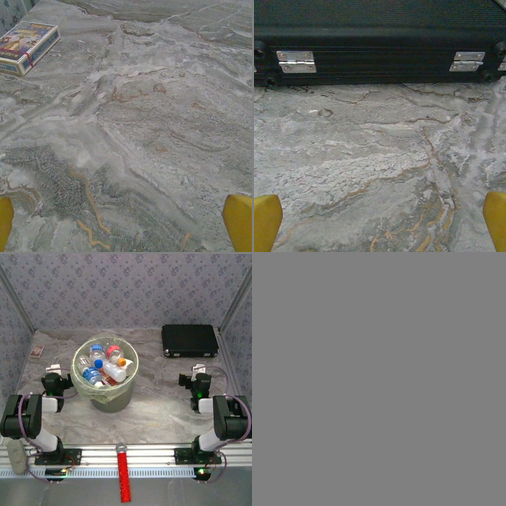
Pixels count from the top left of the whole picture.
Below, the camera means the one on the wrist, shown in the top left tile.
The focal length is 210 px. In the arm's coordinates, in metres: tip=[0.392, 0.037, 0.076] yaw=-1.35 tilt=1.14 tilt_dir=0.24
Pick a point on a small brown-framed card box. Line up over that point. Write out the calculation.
Small brown-framed card box: pixel (20, 46)
Where the gripper would land: (120, 239)
Gap right in the image: about -0.120 m
Gap up in the image: about 0.211 m
Image right, in the arm's axes = (cos(yaw), sin(yaw)) = (cos(-1.35), sin(-1.35)) = (0.219, -0.976)
Image up, in the arm's axes = (-sin(yaw), cos(yaw)) = (0.976, 0.219)
Move = gap right * image right + gap up * image up = -0.120 * (0.219, -0.976) + 0.211 * (0.976, 0.219) = (0.180, 0.163) m
Target = tip + move = (0.392, 0.037) + (0.180, 0.163) = (0.572, 0.200) m
Length of the move = sqrt(0.180^2 + 0.163^2) = 0.243 m
Lined up before moving (within 0.02 m)? 0.243 >= 0.02, so no
